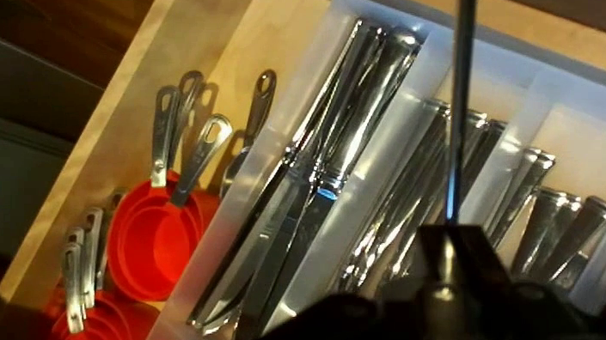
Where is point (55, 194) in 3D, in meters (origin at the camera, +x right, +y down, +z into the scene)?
(-0.187, 0.019, 0.487)

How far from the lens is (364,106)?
0.415 m

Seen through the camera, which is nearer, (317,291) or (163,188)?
(317,291)

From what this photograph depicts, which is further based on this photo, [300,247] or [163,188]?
[163,188]

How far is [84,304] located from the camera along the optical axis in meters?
0.465

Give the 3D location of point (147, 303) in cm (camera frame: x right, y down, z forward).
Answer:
(-11.1, 9.6, 45.3)

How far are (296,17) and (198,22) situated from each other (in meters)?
0.076

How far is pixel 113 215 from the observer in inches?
19.22

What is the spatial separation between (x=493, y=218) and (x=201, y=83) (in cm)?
24.7

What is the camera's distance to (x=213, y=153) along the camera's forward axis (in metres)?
0.444

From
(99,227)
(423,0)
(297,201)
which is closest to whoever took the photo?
(423,0)

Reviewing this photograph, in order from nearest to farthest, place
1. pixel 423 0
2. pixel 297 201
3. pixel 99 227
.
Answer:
pixel 423 0
pixel 297 201
pixel 99 227

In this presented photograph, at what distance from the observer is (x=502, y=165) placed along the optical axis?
1.197 feet

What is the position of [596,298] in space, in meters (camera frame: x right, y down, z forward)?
(0.153, 0.067, 0.319)

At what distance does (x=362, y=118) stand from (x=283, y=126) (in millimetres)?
63

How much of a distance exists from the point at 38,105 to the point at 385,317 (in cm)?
48.2

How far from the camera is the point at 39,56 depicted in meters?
0.533

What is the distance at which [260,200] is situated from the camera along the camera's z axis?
1.453 ft

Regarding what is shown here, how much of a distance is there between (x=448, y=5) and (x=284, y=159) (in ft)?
0.492

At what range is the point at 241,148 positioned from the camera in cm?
46.9

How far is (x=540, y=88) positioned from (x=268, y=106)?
8.10 inches

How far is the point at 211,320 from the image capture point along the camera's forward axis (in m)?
0.433

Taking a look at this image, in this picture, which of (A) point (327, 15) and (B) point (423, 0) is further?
(A) point (327, 15)
